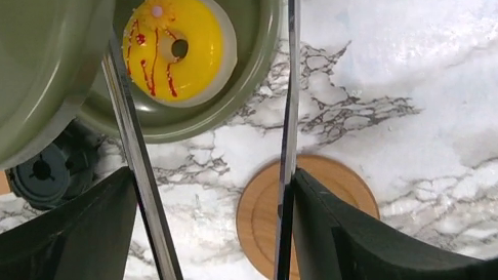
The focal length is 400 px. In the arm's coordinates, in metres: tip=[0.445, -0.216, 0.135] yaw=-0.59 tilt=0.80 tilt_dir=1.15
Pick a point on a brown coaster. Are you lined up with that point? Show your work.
Brown coaster: at (258, 204)
Spot straight below the gripper: (252, 140)
Gap right in the picture ≈ 0.004 m
Gap up in the picture ≈ -0.040 m
Picture right, in the arm's axes = (cos(yaw), sin(yaw)) = (cos(-0.59), sin(-0.59)) = (0.831, -0.556)
Picture up, in the arm's axes = (-sin(yaw), cos(yaw)) = (0.556, 0.831)
Move = gap right · picture right + gap up · picture up = 0.004 · (0.831, -0.556) + (-0.040) · (0.556, 0.831) = (-0.019, -0.035) m
Target = tip + move = (0.445, -0.216) + (-0.019, -0.035) = (0.426, -0.251) m
Length of the move = √((-0.019)² + (-0.035)²) = 0.040 m
Lined up (within 0.02 m)? 0.040 ≥ 0.02, so no
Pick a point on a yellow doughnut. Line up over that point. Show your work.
Yellow doughnut: at (178, 37)
Spot straight below the gripper: (252, 140)
Gap right in the picture ≈ -0.037 m
Gap up in the picture ≈ 0.063 m
Picture right, in the arm's axes = (cos(yaw), sin(yaw)) = (cos(-0.59), sin(-0.59)) = (0.831, -0.556)
Picture up, in the arm's axes = (-sin(yaw), cos(yaw)) = (0.556, 0.831)
Move = gap right · picture right + gap up · picture up = -0.037 · (0.831, -0.556) + 0.063 · (0.556, 0.831) = (0.004, 0.073) m
Target = tip + move = (0.445, -0.216) + (0.004, 0.073) = (0.449, -0.143) m
Length of the move = √(0.004² + 0.073²) = 0.073 m
Lined up to begin with (within 0.02 m)? 0.073 ≥ 0.02, so no
